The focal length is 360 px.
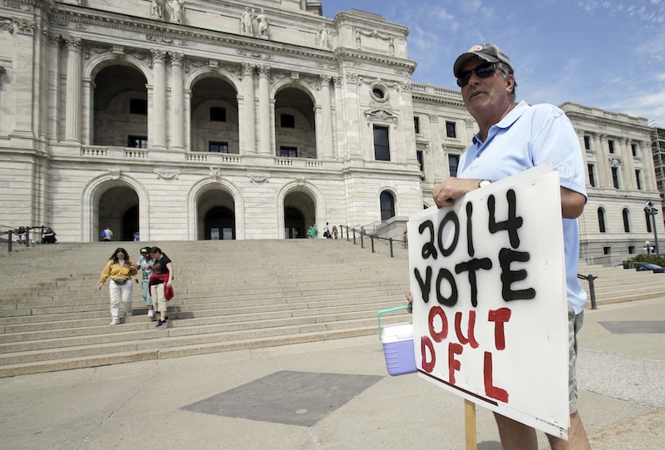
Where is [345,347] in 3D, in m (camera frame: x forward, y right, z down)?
(6.63, 0.24, 2.24)

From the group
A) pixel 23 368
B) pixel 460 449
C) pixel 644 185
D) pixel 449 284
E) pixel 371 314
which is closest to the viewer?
pixel 449 284

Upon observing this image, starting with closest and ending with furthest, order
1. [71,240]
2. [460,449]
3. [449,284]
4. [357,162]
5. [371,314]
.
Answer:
[449,284] < [460,449] < [371,314] < [71,240] < [357,162]

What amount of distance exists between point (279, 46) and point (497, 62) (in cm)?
2882

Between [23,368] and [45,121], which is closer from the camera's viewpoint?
[23,368]

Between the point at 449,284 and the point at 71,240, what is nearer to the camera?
the point at 449,284

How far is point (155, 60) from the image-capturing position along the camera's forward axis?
965 inches

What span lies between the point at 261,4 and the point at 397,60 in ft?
37.8

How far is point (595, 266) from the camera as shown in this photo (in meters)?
18.5

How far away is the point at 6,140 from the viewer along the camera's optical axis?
66.8 feet

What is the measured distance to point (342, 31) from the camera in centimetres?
2888

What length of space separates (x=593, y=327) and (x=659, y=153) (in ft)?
193

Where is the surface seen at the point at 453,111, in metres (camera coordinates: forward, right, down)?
(36.66, 12.25, -11.45)

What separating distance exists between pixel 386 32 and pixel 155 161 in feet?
68.8

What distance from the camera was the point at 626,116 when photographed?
1747 inches

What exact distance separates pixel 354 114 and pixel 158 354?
2472 cm

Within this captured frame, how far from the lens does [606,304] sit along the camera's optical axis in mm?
10883

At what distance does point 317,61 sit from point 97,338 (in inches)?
1038

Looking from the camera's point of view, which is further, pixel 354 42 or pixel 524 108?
pixel 354 42

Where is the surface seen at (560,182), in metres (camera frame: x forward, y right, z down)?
(1.38, 0.87, -0.16)

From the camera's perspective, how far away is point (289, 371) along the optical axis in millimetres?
5105

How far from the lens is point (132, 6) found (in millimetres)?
24859

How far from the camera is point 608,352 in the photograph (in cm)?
491
